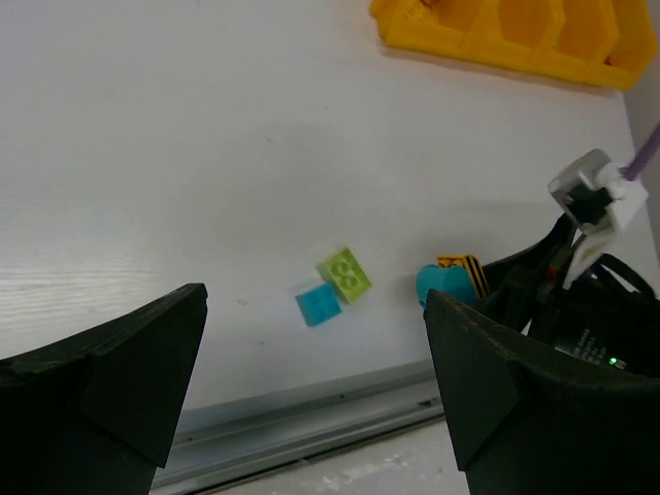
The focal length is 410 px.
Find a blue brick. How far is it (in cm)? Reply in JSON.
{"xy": [320, 303], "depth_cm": 37.3}
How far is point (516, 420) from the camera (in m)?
0.08
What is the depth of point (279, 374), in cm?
36.5
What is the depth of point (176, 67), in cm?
36.4
